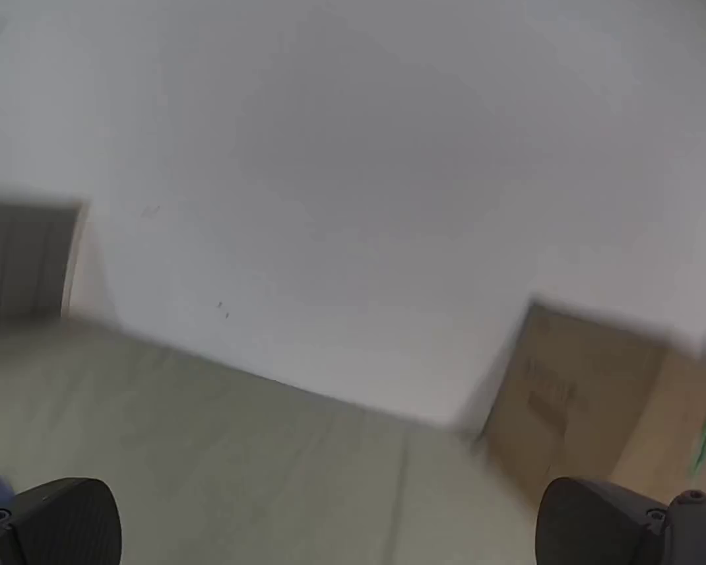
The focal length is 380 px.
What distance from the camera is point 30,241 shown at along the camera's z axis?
0.788 meters

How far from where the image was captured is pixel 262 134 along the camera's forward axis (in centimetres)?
106.9

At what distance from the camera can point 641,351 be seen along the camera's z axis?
60.4cm

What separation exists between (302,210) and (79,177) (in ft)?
2.721

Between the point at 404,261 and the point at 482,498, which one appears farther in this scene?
the point at 404,261

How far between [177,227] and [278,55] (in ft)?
2.097

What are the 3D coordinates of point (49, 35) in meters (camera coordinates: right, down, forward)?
(-1.253, -1.092, 1.005)

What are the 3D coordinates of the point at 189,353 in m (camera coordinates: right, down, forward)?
(-0.525, 0.225, 1.115)

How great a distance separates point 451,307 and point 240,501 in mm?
817

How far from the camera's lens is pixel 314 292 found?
3.640 feet

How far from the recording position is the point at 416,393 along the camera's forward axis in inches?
44.90

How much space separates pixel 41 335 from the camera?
0.853 metres

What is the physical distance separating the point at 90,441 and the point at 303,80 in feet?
3.676

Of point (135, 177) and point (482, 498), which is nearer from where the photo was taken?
point (482, 498)

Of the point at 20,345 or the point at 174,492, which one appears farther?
the point at 20,345

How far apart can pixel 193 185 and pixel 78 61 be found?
2.596 feet

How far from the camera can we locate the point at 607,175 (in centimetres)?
109.0

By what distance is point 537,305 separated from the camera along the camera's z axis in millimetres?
1120

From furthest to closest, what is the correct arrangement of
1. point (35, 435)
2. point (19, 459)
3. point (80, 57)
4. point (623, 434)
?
point (80, 57)
point (623, 434)
point (35, 435)
point (19, 459)

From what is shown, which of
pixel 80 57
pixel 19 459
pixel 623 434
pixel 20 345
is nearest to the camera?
pixel 19 459

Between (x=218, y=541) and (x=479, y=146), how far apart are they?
1.182 meters

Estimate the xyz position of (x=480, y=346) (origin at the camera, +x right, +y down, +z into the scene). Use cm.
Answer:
(40.4, 19.7, 113.3)

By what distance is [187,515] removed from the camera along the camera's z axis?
1.516 ft
